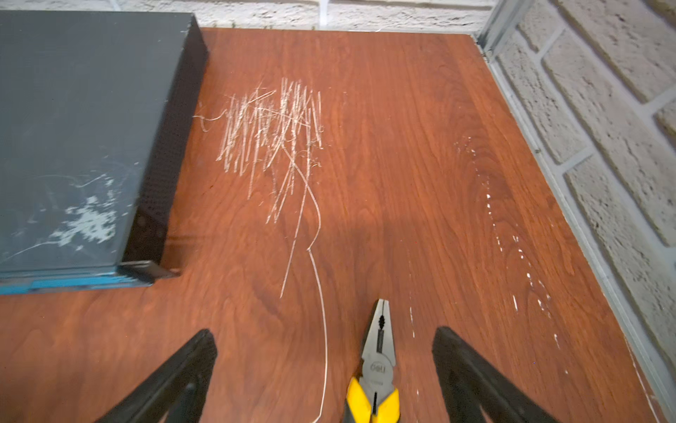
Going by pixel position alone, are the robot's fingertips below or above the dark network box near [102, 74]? In the photo, the robot's fingertips are below the dark network box near [102, 74].
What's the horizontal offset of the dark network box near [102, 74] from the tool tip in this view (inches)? It comes to 8.9in to the left.
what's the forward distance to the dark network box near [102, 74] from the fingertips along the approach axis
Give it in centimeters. Approximately 20.3cm.
